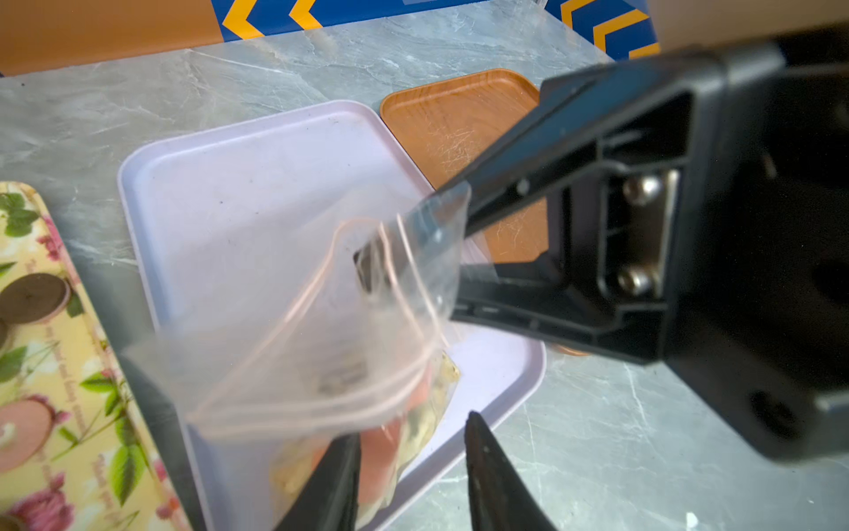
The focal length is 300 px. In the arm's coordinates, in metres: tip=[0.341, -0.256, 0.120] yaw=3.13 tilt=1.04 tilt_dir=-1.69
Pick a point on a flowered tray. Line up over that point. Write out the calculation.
Flowered tray: at (93, 482)
Going straight down, the gripper lands at: (386, 443)
Offset right in the picture ≈ -0.148 m
Offset up in the picture ≈ -0.018 m
Picture right, in the arm's axes = (cos(yaw), sin(yaw)) = (cos(3.13), sin(3.13)) = (-1.000, 0.012)
Picture up, in the arm's axes = (-sin(yaw), cos(yaw)) = (-0.012, -1.000)
Move = offset right · picture right + offset up · picture up = -0.148 · (-1.000, 0.012) + (-0.018) · (-0.012, -1.000) = (0.148, 0.016) m
Goal = tip + move = (0.341, -0.256) + (0.148, 0.016) = (0.489, -0.240) m
Length of the move = √(0.148² + 0.016²) = 0.149 m
Already lined up (within 0.02 m)? 0.149 ≥ 0.02, so no
